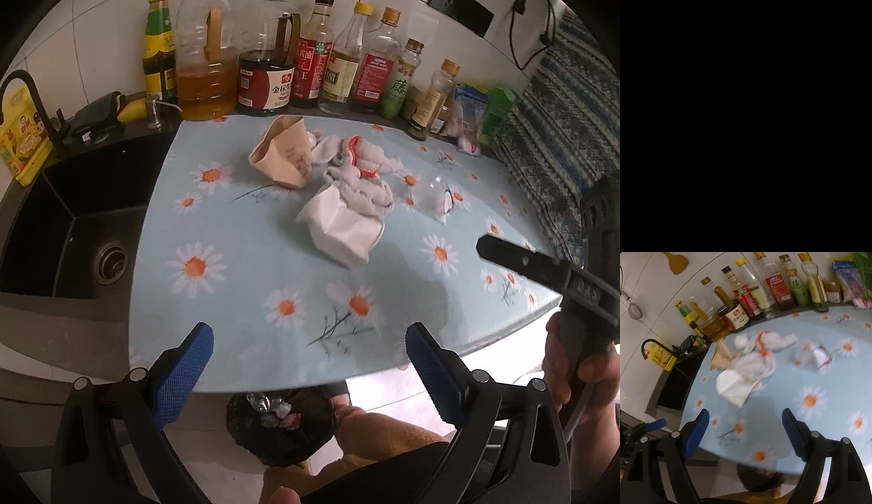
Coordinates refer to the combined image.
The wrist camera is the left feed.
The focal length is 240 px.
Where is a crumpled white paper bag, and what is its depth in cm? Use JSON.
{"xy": [341, 229], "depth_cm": 22.8}
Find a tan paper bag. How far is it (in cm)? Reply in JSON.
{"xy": [285, 155], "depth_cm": 26.0}
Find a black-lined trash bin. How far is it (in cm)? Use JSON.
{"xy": [281, 429], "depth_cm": 53.3}
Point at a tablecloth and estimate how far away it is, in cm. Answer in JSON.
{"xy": [272, 279], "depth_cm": 23.7}
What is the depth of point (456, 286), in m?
0.275
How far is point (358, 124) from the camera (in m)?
0.411
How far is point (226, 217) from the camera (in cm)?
26.1
